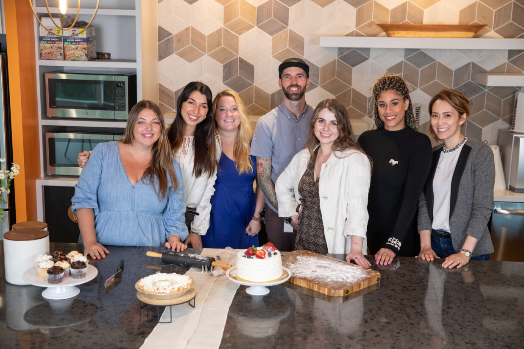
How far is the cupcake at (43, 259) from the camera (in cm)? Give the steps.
Edges: (35, 260), (54, 262)
True size ~ 5.9 cm
Size in pixels = sqrt((54 - 35)**2 + (262 - 260)**2) = 19 px
Focal length ~ 490 px
Depth = focal length * true size / size in pixels = 490 * 5.9 / 19 = 152.2 cm
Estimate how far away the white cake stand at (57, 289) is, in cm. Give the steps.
Edges: (22, 278), (97, 274)
True size ~ 23.4 cm
Size in pixels = sqrt((97 - 22)**2 + (278 - 274)**2) = 75 px
Depth = focal length * true size / size in pixels = 490 * 23.4 / 75 = 152.9 cm
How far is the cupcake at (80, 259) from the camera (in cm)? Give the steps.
Edges: (70, 260), (88, 261)
True size ~ 5.8 cm
Size in pixels = sqrt((88 - 70)**2 + (261 - 260)**2) = 18 px
Depth = focal length * true size / size in pixels = 490 * 5.8 / 18 = 157.9 cm
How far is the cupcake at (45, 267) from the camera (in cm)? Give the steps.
Edges: (45, 259), (45, 277)
True size ~ 5.6 cm
Size in pixels = 277 - 259 = 18 px
Depth = focal length * true size / size in pixels = 490 * 5.6 / 18 = 152.4 cm
